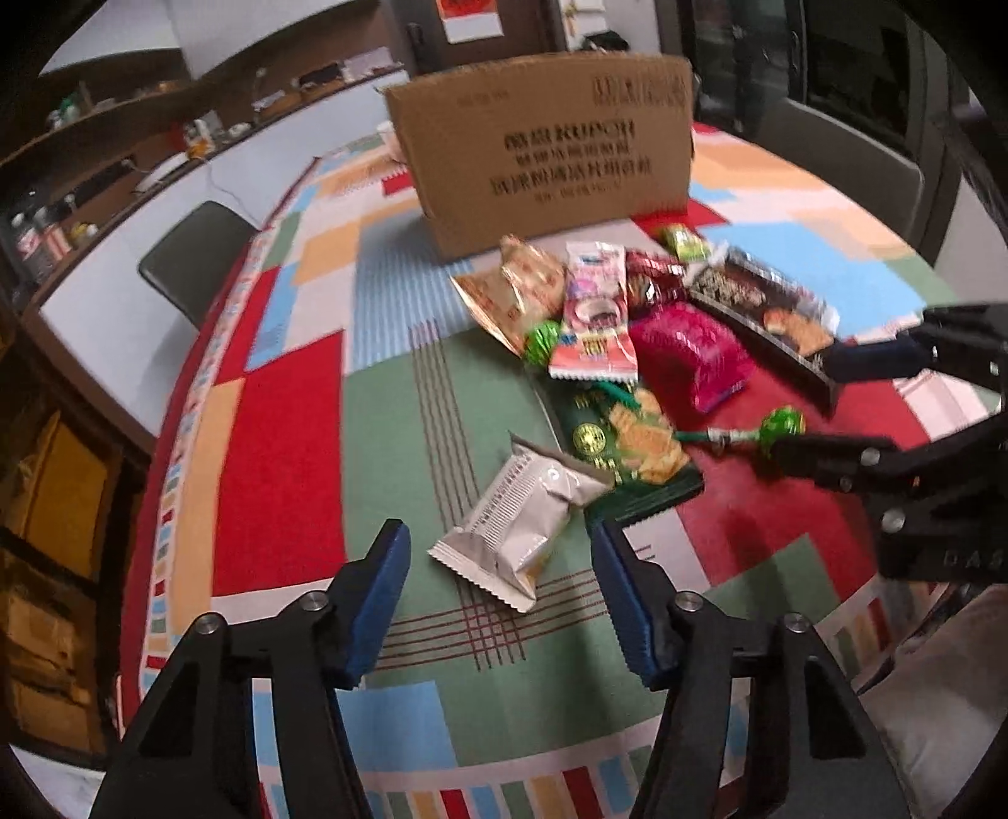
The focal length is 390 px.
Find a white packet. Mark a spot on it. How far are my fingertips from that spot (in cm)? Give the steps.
Where the fingertips would meet: pixel (499, 529), depth ~ 13.1 cm
White packet: pixel (523, 523), depth ~ 13.5 cm
Ahead = object depth - fingertip depth = 13.5 - 13.1 = 0.4 cm
Right of the fingertips ~ 0.9 cm
Down from the fingertips ~ -0.1 cm
Total distance = sqrt(ahead**2 + right**2 + down**2) = sqrt(0.4**2 + 0.9**2 + (-0.1)**2) = 1.0 cm
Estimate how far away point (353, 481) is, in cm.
18.6
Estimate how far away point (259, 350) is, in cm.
27.7
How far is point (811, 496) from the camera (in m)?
0.134
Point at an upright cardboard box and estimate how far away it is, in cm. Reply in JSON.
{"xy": [542, 145], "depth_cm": 21.5}
